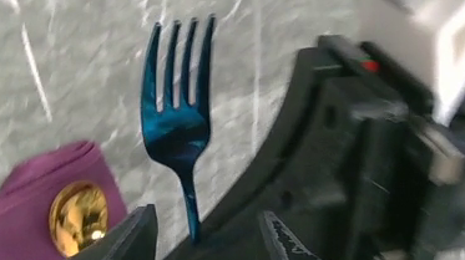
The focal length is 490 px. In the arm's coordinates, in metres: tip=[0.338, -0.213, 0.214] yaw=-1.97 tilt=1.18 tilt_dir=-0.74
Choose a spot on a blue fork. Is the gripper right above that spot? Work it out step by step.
Blue fork: pixel (176, 113)
Spot straight below the gripper: (21, 228)
Gap right in the image: about -0.005 m (measured in the arm's xy plane; from this camera angle, the point appears right of the landing spot)
Gap up in the image: about 0.034 m
Image right, in the arm's axes = (cos(yaw), sin(yaw)) = (cos(-1.97), sin(-1.97)) = (-0.389, -0.921)
Image up, in the arm's axes = (-sin(yaw), cos(yaw)) = (0.921, -0.389)
Move = gap right * image right + gap up * image up = -0.005 * (-0.389, -0.921) + 0.034 * (0.921, -0.389) = (0.033, -0.009) m
Target = tip + move = (0.338, -0.213) + (0.033, -0.009) = (0.371, -0.222) m
Length of the move = sqrt(0.033^2 + (-0.009)^2) = 0.034 m
Lined up (within 0.02 m)? 0.034 >= 0.02, so no
